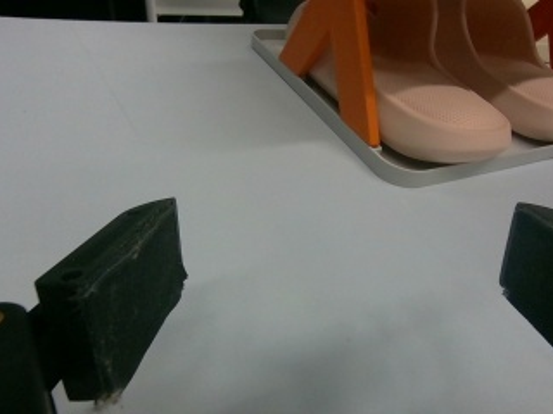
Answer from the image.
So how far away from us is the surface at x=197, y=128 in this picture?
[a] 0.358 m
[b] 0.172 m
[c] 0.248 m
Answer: [c]
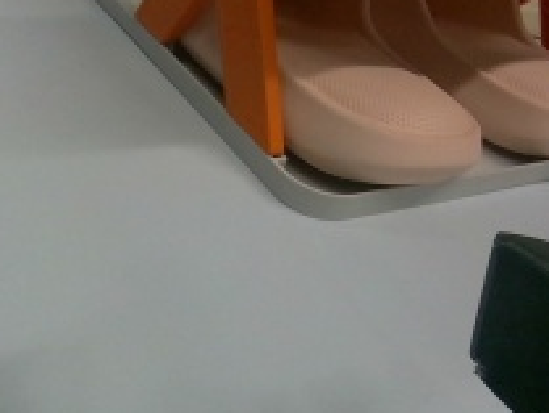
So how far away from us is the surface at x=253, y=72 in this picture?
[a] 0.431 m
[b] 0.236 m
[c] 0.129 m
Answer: [b]
